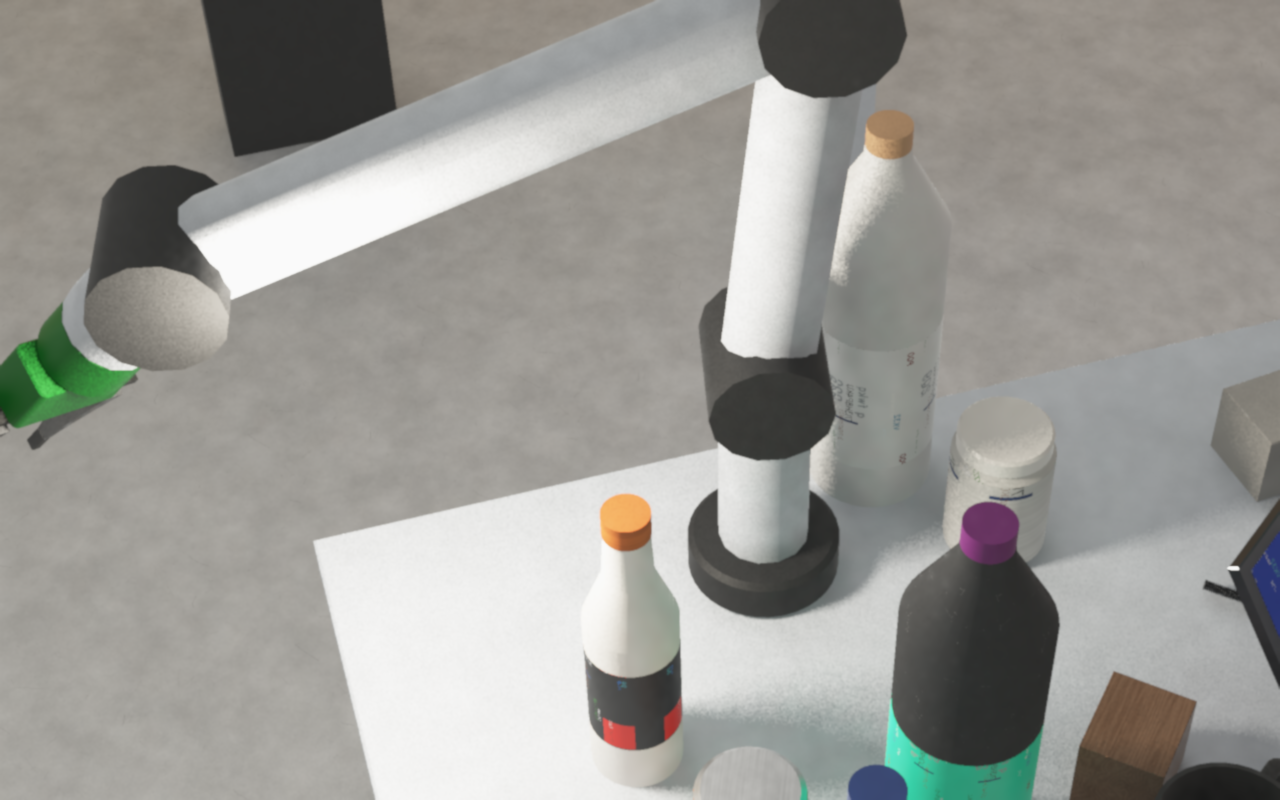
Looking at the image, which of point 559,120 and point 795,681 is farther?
point 795,681

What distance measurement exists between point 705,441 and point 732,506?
4.299 ft

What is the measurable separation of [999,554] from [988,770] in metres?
0.155

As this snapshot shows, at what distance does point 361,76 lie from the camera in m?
3.184

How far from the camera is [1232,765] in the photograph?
132.9 centimetres

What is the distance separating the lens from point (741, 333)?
1.380 meters

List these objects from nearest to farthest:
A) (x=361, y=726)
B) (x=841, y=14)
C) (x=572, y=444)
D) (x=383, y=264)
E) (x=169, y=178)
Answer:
1. (x=841, y=14)
2. (x=169, y=178)
3. (x=361, y=726)
4. (x=572, y=444)
5. (x=383, y=264)

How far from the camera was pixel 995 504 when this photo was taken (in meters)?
1.184

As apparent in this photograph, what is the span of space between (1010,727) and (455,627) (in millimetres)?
446

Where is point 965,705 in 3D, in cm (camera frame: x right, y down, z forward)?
(17.6, 16.6, 121.8)

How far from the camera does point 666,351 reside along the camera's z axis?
2.919m

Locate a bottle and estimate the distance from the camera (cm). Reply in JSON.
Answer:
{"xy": [972, 668], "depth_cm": 119.9}

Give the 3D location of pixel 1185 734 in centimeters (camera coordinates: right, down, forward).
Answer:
(34.0, 20.8, 139.8)

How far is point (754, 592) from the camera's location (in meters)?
1.510

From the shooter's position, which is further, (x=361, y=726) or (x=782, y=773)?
(x=361, y=726)

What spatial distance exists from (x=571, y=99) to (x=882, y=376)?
38.4cm

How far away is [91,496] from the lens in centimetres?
277.0

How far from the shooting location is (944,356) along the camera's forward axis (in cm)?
289.8

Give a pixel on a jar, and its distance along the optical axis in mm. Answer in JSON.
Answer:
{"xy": [1002, 467], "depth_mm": 1480}
